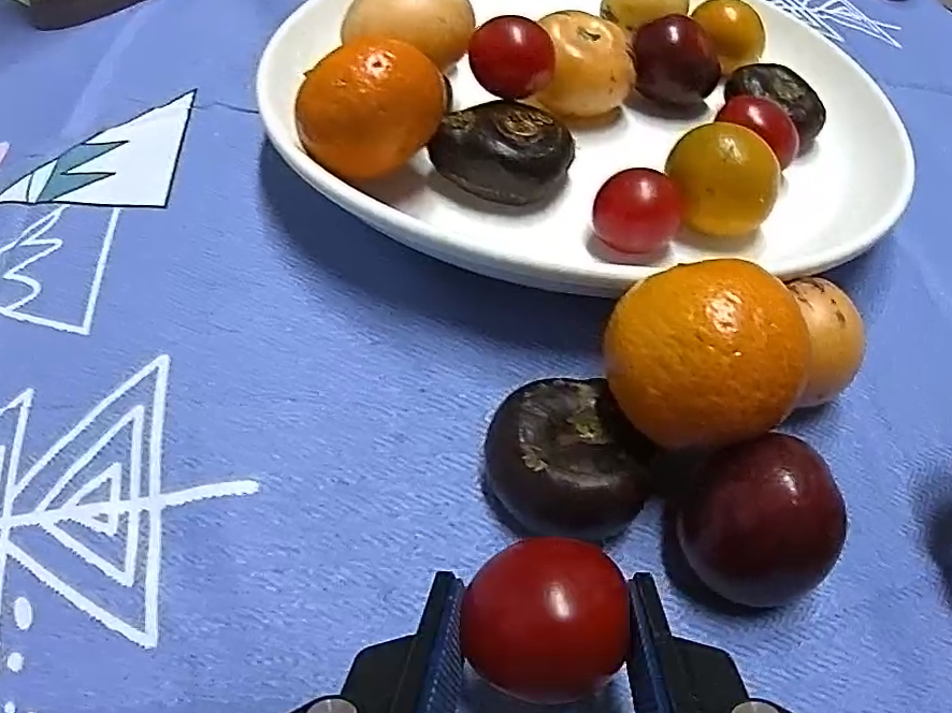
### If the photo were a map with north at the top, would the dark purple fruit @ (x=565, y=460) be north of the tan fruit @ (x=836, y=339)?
no

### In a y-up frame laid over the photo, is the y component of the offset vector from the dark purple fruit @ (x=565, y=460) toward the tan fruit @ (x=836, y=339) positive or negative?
positive

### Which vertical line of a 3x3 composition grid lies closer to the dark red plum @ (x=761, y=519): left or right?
right

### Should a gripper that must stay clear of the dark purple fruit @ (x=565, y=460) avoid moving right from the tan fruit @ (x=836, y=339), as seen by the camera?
no

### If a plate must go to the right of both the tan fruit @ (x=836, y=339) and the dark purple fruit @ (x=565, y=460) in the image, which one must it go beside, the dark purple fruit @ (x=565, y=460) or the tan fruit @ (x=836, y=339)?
the tan fruit

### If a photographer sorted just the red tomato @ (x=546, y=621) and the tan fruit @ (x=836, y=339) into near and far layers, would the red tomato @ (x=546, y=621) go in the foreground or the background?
the foreground

